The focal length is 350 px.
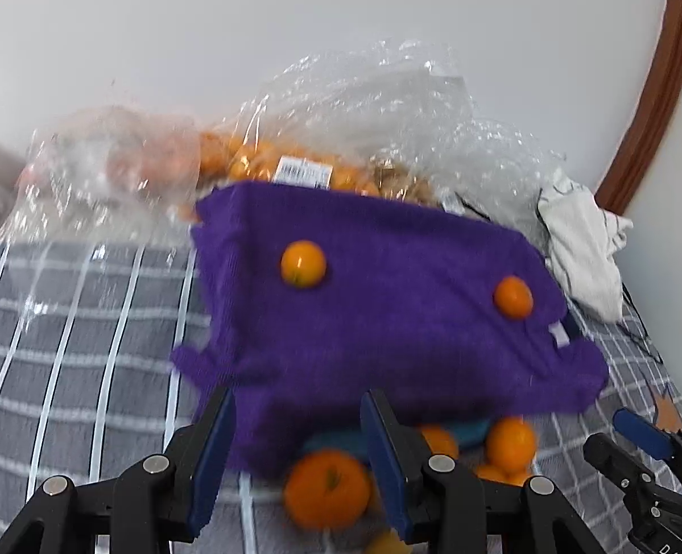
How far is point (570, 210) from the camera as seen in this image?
0.41 m

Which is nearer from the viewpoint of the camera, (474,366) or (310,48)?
(474,366)

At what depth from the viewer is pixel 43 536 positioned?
3.5cm

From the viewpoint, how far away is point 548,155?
0.39m

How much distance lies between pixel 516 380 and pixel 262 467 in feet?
0.70

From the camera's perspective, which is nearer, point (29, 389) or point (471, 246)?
point (29, 389)

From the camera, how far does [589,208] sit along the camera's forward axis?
39.3 centimetres

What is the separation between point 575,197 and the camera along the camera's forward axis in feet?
1.36

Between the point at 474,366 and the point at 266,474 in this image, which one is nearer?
the point at 266,474

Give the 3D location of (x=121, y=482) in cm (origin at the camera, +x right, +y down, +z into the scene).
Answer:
(-4.8, 4.5, 5.6)

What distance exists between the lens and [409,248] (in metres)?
0.34

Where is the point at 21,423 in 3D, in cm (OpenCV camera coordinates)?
(-18.6, 8.3, 12.7)

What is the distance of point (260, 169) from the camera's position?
351 millimetres

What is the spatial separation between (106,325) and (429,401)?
21.2 centimetres

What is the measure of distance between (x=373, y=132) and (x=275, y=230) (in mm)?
201

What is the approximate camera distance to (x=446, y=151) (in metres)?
0.41

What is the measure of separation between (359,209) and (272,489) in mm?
251

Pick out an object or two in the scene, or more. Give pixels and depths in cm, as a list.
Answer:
- purple towel [389, 306]: 27.8 cm
- white cloth [583, 249]: 37.8 cm
